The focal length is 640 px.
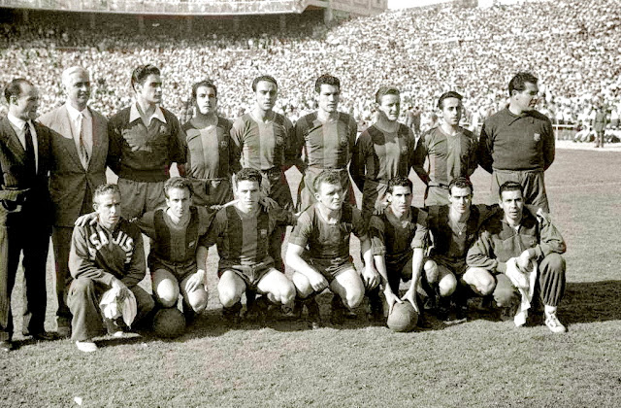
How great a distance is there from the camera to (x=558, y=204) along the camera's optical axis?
11.7m

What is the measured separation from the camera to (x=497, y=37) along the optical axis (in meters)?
37.4

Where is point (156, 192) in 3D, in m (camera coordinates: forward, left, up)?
(5.60, 1.34, 0.10)

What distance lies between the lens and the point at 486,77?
33.1 m

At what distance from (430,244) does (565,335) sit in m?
1.37

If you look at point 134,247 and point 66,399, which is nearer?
point 66,399

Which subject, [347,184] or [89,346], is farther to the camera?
[347,184]

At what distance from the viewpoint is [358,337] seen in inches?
201

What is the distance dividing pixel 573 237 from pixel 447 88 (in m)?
26.0

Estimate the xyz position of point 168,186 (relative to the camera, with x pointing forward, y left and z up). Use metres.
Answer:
(5.16, 1.14, 0.14)

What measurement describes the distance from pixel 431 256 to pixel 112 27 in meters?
47.5

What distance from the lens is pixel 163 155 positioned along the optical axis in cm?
569

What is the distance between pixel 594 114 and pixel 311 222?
22.6m

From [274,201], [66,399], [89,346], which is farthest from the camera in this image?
[274,201]

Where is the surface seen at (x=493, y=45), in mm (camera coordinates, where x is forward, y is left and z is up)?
(36625, -10430, 9047)

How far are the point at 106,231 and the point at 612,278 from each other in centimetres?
513

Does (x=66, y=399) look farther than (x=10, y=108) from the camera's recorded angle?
No

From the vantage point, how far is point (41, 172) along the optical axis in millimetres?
4957

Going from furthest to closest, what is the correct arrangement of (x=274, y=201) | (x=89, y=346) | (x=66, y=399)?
1. (x=274, y=201)
2. (x=89, y=346)
3. (x=66, y=399)

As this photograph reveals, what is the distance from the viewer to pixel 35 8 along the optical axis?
43.6 meters

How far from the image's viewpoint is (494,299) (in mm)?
5488

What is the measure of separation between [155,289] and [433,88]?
3030cm

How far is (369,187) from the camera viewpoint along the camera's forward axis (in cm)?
625
